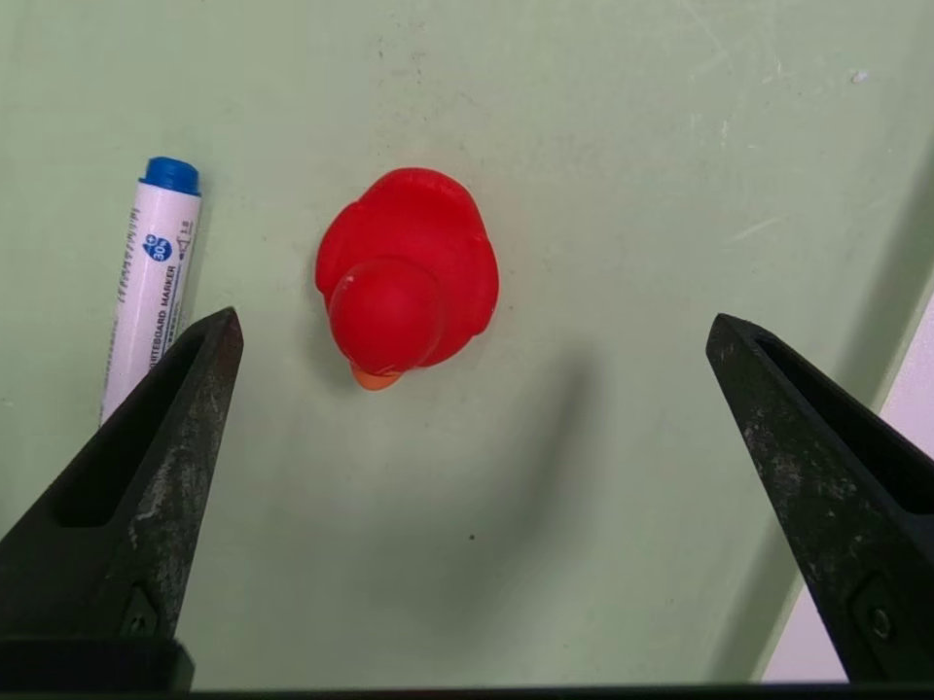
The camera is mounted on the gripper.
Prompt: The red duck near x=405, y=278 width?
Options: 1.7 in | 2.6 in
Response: 1.7 in

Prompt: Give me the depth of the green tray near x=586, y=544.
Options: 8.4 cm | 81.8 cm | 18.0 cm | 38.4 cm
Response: 18.0 cm

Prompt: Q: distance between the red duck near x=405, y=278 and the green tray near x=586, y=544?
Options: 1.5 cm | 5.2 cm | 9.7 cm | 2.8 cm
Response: 9.7 cm

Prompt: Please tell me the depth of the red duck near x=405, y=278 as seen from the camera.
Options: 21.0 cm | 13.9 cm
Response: 13.9 cm

